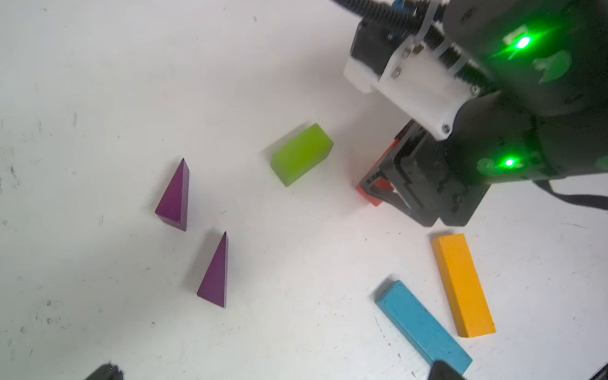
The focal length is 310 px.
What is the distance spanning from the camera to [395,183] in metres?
0.238

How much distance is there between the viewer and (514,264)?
345 millimetres

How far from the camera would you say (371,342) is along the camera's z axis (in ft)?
0.963

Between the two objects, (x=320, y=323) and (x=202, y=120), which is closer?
(x=320, y=323)

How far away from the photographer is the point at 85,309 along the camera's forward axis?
26.2cm

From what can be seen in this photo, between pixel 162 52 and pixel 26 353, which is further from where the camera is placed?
pixel 162 52

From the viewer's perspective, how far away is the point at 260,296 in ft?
0.956

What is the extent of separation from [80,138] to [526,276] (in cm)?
49.4

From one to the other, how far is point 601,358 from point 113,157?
52.8 cm

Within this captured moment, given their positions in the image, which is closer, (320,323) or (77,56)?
(320,323)

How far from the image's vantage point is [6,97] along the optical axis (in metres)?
0.324

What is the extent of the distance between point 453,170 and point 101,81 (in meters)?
0.379

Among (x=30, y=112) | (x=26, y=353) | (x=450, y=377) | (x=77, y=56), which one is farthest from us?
(x=77, y=56)

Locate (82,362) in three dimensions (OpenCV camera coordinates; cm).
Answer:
(-19.4, 14.1, 24.7)

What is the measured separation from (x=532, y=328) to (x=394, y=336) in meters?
0.141

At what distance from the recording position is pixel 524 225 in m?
0.364

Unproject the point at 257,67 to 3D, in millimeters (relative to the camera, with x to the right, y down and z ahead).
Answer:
(-60, -142, 388)

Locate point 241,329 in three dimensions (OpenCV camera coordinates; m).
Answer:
(-0.060, 0.121, 0.278)

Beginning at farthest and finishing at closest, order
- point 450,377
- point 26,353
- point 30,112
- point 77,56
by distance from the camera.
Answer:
1. point 77,56
2. point 30,112
3. point 26,353
4. point 450,377

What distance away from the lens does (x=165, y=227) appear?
301mm

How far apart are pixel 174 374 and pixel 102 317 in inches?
3.24

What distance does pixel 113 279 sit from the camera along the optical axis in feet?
0.903

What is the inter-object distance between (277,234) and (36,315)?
231 mm
